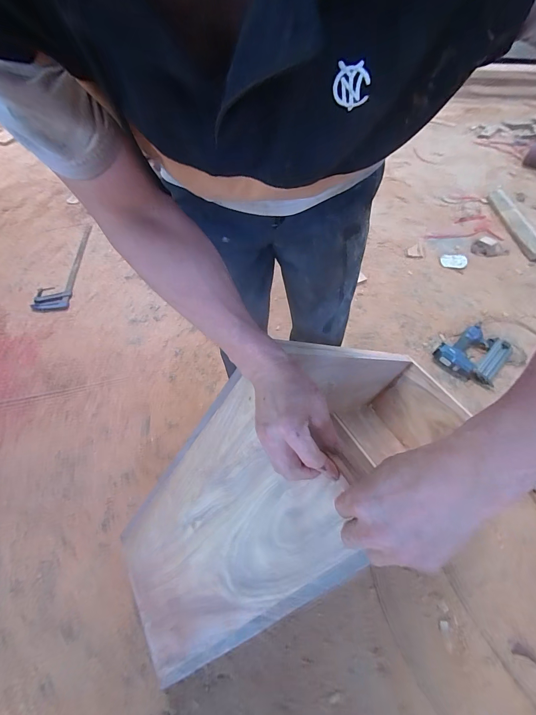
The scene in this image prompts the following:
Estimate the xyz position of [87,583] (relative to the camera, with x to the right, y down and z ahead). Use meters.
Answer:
(-0.465, 0.580, 0.801)

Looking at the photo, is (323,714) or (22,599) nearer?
(323,714)

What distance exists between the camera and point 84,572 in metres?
0.815

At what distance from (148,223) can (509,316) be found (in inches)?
56.84

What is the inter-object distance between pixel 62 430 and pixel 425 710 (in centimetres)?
119.3

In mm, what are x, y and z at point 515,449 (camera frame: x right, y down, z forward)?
(164, 61, 207)

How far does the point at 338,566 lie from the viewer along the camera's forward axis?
0.357m

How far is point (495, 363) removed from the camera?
3.685ft

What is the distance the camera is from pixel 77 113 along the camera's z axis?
0.740 ft

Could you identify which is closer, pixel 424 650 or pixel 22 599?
pixel 424 650

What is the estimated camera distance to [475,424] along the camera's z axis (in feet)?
0.740

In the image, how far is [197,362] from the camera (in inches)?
47.77

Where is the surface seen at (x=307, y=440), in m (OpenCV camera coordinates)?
(0.040, 0.085, 0.320)

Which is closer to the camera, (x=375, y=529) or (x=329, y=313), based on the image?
(x=375, y=529)

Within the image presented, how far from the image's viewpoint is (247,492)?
45.5cm

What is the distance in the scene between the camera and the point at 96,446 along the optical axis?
101.7cm

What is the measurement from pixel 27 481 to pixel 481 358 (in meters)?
1.583

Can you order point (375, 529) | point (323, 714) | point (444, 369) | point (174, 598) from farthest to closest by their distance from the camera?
1. point (444, 369)
2. point (323, 714)
3. point (174, 598)
4. point (375, 529)

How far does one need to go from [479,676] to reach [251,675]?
0.488 m

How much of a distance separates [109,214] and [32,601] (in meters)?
0.984

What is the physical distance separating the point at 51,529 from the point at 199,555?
63.6 cm

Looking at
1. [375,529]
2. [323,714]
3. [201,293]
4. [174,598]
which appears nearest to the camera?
[375,529]

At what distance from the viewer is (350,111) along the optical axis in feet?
0.682
